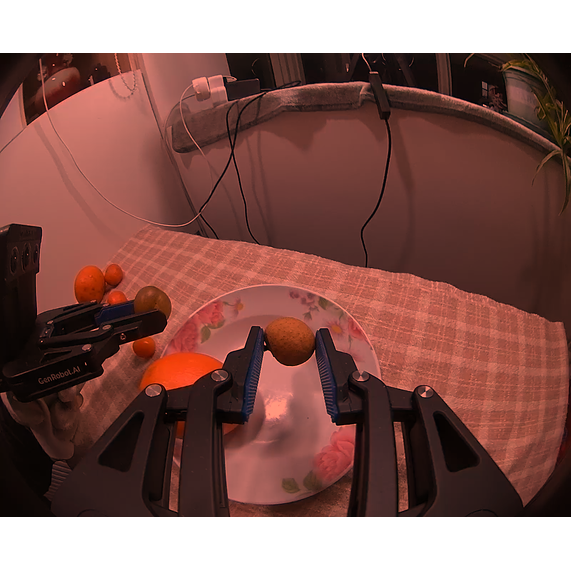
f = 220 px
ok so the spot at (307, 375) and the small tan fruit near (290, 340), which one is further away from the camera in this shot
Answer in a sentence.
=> As for the spot at (307, 375) and the small tan fruit near (290, 340), the farther away is the spot at (307, 375).
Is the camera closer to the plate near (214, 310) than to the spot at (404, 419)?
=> no
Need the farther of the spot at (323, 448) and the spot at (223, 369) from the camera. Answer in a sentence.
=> In terms of distance to the camera, between the spot at (323, 448) and the spot at (223, 369) the larger belongs to the spot at (323, 448).
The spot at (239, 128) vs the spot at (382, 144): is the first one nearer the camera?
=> no
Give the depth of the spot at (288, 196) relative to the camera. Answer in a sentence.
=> From the viewpoint of this photo, the spot at (288, 196) is 40.1 cm away.
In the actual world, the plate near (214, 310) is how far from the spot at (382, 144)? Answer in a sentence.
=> A straight line from the plate near (214, 310) to the spot at (382, 144) would be 30.4 cm long.
